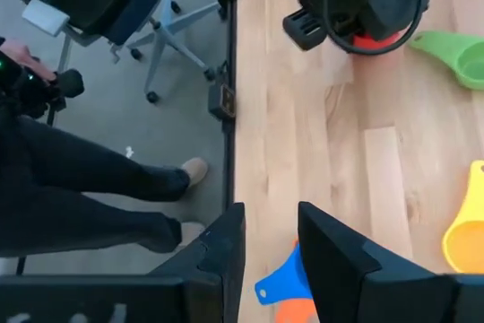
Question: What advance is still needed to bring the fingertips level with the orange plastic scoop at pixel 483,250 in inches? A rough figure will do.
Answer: 6 inches

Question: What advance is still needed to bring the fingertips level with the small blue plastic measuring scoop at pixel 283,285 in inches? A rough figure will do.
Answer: 7 inches

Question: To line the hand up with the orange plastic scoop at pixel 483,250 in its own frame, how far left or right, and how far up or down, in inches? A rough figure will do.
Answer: Right: 10 inches and down: 6 inches

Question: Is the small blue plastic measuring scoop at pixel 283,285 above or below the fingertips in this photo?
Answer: Below

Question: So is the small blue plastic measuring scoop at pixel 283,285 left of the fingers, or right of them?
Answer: Right

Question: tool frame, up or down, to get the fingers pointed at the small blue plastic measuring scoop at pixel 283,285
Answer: Down

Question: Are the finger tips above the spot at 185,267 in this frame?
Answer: Yes

